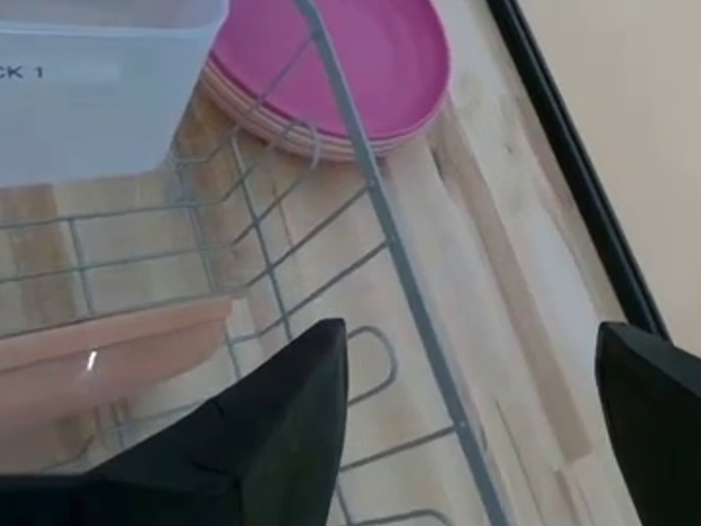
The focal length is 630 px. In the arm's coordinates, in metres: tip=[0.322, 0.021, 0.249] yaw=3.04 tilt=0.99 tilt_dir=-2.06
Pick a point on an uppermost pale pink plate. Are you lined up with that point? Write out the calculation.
Uppermost pale pink plate: pixel (373, 0)
Where the gripper would land if lowered vertically: (180, 513)
Error right in the image ≈ 0.063 m
Error up in the image ≈ 0.354 m
Image right, in the arm's axes = (cos(yaw), sin(yaw)) = (cos(3.04), sin(3.04)) = (-0.995, 0.101)
Image up, in the arm's axes = (-sin(yaw), cos(yaw)) = (-0.101, -0.995)
Move = error right × image right + error up × image up = 0.063 × (-0.995, 0.101) + 0.354 × (-0.101, -0.995) = (-0.098, -0.346) m
New position = tip + move = (0.322, 0.021) + (-0.098, -0.346) = (0.224, -0.325) m
Distance to move = √((-0.098)² + (-0.346)²) = 0.360 m
Lined up (within 0.02 m)? 0.360 ≥ 0.02, so no
